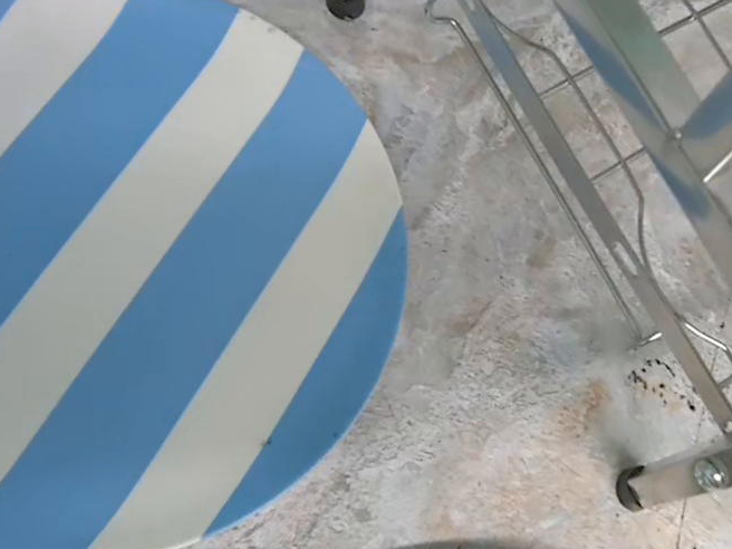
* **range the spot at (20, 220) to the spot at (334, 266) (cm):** 11
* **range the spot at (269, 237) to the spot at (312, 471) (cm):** 8
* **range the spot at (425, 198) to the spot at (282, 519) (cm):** 13
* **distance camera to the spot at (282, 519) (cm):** 27
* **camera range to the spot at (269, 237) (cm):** 30
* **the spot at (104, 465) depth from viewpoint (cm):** 27
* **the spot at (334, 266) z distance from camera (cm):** 30
